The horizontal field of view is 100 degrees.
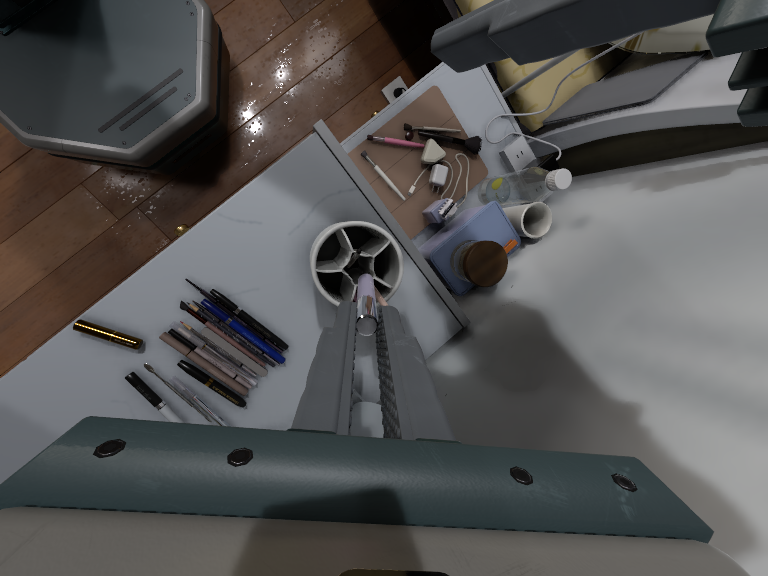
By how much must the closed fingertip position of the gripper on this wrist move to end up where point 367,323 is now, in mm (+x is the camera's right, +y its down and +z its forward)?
(1, 1, -7)

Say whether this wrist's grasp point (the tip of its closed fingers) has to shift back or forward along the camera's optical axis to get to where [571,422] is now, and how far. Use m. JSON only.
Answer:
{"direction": "forward", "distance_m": 0.112}

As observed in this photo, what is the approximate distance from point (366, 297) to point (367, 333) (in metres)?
0.038

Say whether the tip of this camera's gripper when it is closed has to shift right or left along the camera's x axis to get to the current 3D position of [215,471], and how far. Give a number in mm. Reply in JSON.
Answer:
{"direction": "left", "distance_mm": 20}

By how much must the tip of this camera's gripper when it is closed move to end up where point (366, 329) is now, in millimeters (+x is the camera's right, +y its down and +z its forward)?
(0, 5, -6)

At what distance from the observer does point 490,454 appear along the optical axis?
0.244ft

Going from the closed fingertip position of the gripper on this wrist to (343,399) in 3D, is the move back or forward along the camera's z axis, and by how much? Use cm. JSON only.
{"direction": "back", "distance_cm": 10.2}

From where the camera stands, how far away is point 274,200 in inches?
17.54

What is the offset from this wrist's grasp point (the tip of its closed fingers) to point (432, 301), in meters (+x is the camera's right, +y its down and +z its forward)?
(0.090, 0.001, 0.323)

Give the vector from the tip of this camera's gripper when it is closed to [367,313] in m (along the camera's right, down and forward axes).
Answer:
(0.001, -0.005, -0.006)

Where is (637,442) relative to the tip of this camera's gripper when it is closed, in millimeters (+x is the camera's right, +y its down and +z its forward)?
(223, 108, 64)

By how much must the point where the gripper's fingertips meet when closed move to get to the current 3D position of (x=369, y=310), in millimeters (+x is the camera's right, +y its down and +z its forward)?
(2, -7, 0)

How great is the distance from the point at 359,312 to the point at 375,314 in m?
0.010

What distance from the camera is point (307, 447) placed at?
0.226ft

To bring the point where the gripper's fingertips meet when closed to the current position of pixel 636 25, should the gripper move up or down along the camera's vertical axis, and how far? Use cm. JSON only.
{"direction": "up", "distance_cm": 11.0}

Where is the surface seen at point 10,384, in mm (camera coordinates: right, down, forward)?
(-473, 122, 411)

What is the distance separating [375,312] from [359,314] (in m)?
0.012

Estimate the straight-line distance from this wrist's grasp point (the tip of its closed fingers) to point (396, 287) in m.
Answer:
0.185

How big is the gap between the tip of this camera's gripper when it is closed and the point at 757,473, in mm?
277

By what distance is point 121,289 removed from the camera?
0.421m
